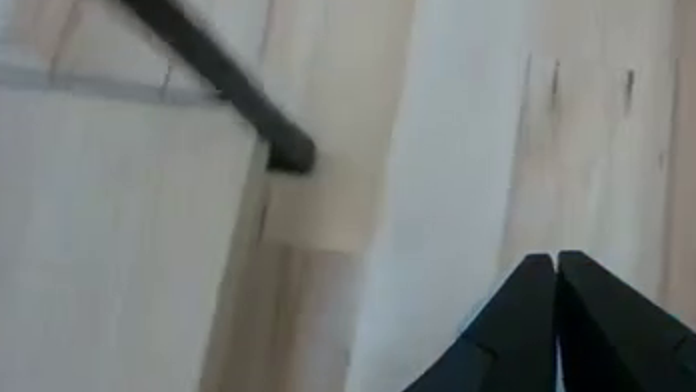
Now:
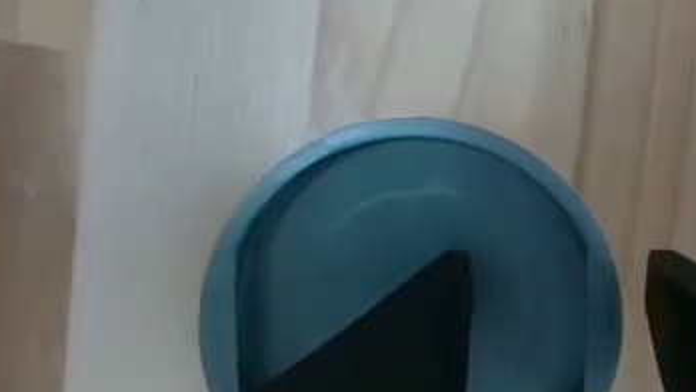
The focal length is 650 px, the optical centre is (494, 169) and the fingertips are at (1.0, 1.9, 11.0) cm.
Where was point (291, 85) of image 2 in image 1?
[484, 277]
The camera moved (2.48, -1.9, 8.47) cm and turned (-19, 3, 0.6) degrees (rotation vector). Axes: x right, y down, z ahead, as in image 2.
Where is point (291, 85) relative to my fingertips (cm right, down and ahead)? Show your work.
Same point in image 1: (484, 277)
Lens distortion: small
Without the rotation = (484, 277) rotated by (19, -3, -0.6) degrees = (450, 60)
Parallax in x = 450 - 291 = 159 px
Pixels from centre = 450 - 494 = -44 px
Depth = (focal length · move right - pixels from centre · move ahead) / parallax = (650 · 2.48 - (-44) · 8.47) / 159 = (1612 - (-372.68)) / 159 = 1984.68 / 159 = 12.5 cm
Right of the camera = (x - centre x) · depth / focal length = (291 - 494) · 12.5 / 650 = -3.9 cm
Down from the camera = (y - centre y) · depth / focal length = (85 - 169) · 12.5 / 650 = -1.6 cm
Offset = (right, down, depth) - fingertips = (-3.9, -1.6, 12.5) - (1.0, 1.9, 11.0) = (-4.9, -3.5, 1.5) cm
Between the fingers? no
